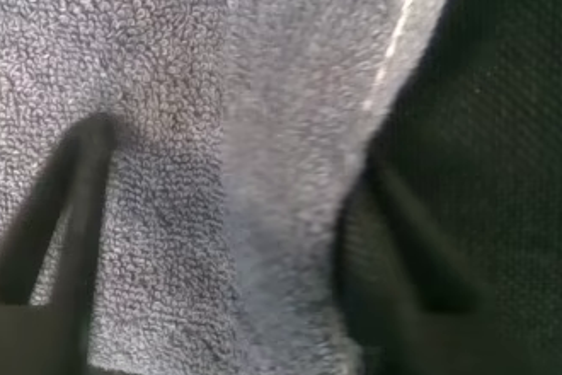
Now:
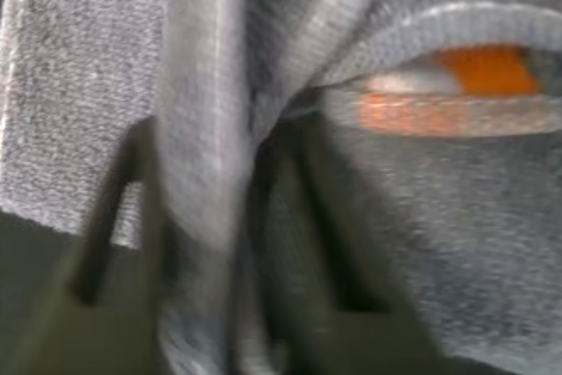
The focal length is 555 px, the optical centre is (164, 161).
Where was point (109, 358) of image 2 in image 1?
on the gripper
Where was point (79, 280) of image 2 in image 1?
on the gripper
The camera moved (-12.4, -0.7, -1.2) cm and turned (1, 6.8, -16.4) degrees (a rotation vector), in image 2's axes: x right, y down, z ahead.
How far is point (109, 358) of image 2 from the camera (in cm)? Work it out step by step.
Match in image 1: it moves with the camera, so can't triangulate
Estimated depth ≈ 7.7 cm
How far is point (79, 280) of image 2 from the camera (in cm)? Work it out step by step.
Match in image 1: it moves with the camera, so can't triangulate
Estimated depth ≈ 9.0 cm
